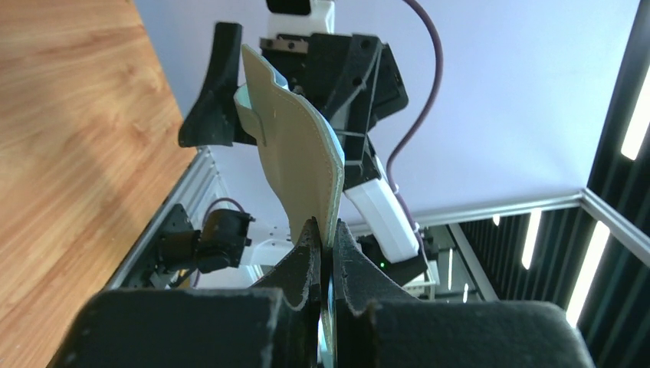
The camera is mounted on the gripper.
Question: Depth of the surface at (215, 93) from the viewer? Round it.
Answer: Approximately 0.25 m.

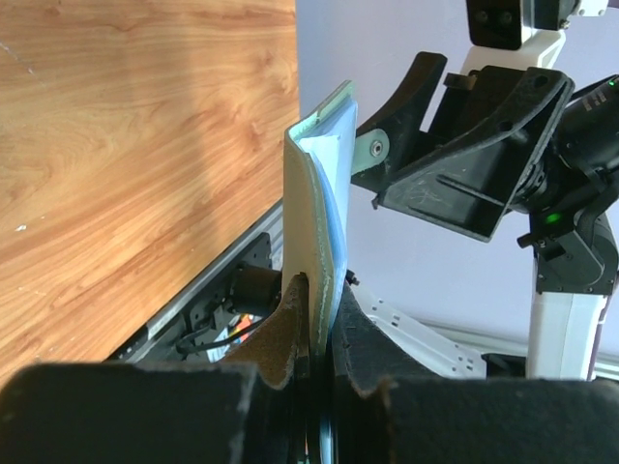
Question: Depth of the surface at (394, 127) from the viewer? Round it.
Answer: Approximately 0.27 m.

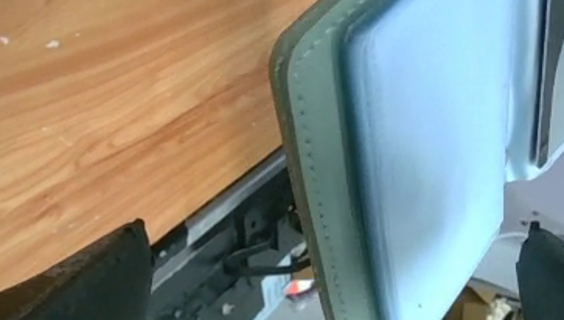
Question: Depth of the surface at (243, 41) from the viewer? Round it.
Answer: Approximately 0.46 m.

